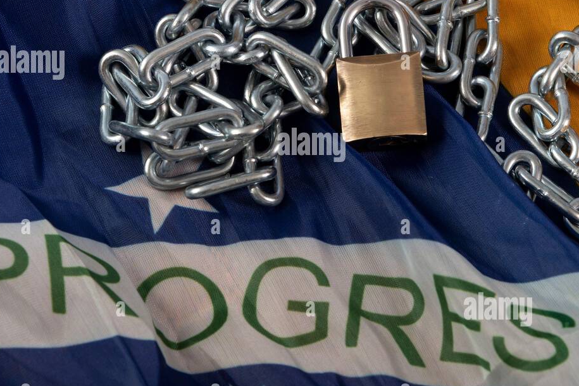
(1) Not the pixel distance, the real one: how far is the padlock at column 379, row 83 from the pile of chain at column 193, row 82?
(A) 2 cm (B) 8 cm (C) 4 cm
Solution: (B) 8 cm
